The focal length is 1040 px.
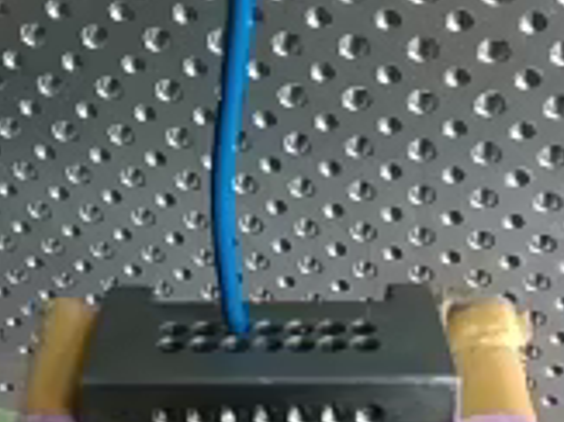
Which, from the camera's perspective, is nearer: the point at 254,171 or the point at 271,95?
the point at 271,95

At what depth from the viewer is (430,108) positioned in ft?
1.05

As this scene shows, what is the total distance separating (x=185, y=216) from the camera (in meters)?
0.37

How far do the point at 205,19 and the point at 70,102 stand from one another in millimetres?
62

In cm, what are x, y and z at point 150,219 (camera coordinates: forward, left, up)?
(37.7, 4.8, -0.3)

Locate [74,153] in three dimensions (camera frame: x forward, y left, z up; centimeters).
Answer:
(35.7, 7.2, 2.0)

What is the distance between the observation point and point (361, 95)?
1.059 ft

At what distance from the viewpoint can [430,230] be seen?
356 millimetres

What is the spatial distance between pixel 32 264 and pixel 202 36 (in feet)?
0.47

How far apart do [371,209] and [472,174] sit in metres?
0.04

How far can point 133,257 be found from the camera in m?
0.39

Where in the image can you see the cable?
(230, 91)

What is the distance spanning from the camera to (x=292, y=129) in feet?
1.09

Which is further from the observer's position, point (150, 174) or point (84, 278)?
point (84, 278)

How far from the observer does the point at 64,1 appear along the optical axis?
31.1 cm

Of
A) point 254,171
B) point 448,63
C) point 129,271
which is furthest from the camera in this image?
point 129,271

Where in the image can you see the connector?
(264, 409)

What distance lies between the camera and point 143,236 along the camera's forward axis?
38.4cm

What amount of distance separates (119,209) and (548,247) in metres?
0.15
